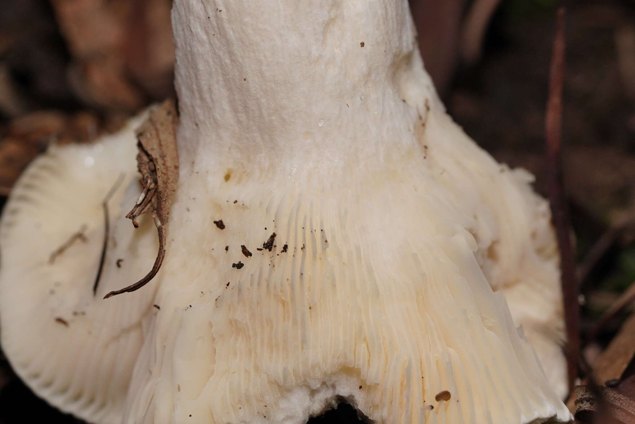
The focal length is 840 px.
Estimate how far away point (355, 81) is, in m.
0.07
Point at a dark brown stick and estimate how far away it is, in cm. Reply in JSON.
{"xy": [561, 198], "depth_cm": 9.0}
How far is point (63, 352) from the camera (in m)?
0.09
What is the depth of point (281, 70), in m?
0.07
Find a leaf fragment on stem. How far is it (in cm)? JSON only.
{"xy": [157, 178], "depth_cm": 7.8}
